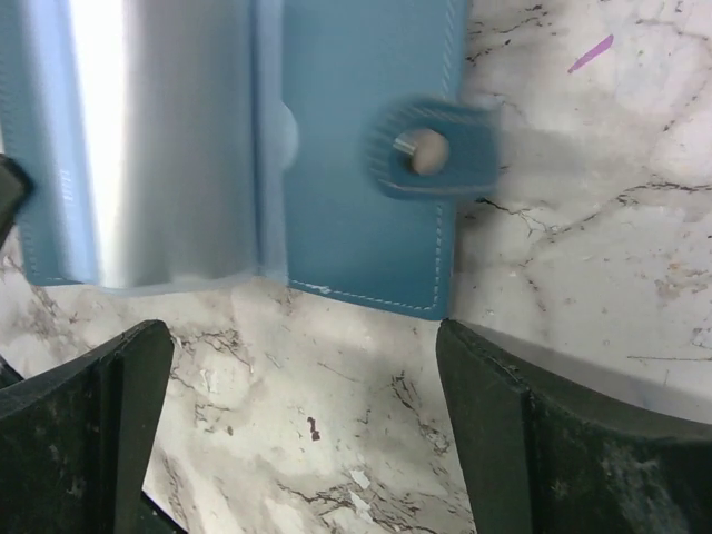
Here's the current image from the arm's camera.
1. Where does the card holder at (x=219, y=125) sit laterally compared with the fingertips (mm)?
Left 25 millimeters.
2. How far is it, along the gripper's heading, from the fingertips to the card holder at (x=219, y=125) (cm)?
Roughly 4.7 centimeters.
